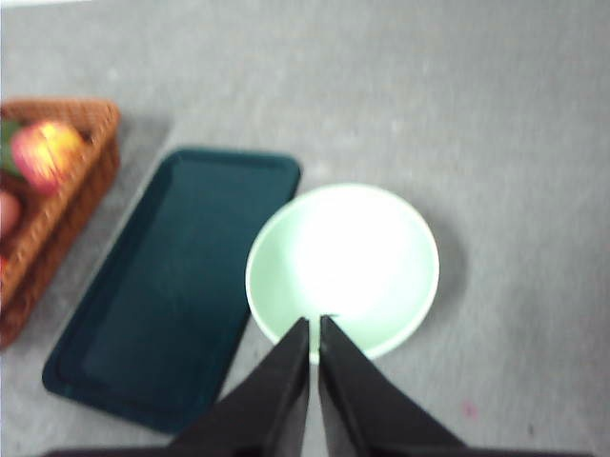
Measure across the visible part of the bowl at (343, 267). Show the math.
Real size ~ 13.6 cm
Opposite edges: (246, 282), (438, 263)
Apparent size = sqrt((438 - 246)**2 + (282 - 263)**2) = 193 px
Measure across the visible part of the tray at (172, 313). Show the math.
Real size ~ 26.2 cm
Opposite edges: (118, 416), (219, 150)
Apparent size = sqrt((219 - 118)**2 + (416 - 150)**2) = 285 px
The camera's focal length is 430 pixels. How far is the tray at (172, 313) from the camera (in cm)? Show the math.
Depth = focal length * real size / apparent size = 430 * 26.2 / 285 = 39.5 cm
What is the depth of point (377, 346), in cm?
28.9
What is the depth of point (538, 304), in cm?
31.1
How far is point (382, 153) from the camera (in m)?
0.414
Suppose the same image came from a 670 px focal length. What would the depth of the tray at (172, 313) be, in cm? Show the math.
Depth = focal length * real size / apparent size = 670 * 26.2 / 285 = 61.6 cm
